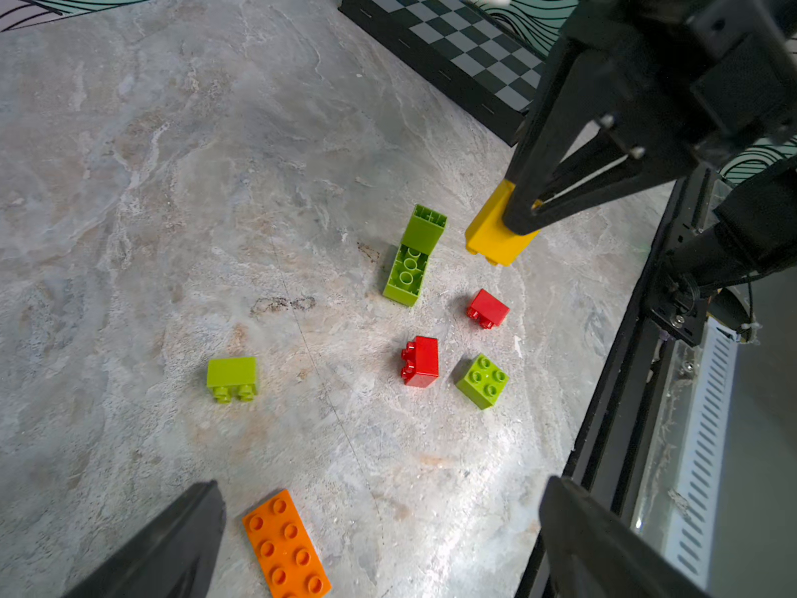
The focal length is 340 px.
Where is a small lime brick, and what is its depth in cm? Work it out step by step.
Position in the image: (484, 380)
Opposite edges: (470, 398), (497, 367)
Apparent size = √((497 − 470)² + (398 − 367)²) = 41 px
True size ≈ 3.5 cm
Depth = focal length × true size / apparent size = 340 × 3.5 / 41 = 29.0 cm
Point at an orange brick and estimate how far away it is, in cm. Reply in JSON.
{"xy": [295, 576], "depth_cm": 21.1}
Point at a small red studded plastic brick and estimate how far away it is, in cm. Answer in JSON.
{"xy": [487, 310], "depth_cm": 31.5}
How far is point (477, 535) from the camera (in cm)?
25.5
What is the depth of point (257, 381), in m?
0.27
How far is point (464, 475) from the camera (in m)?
0.27
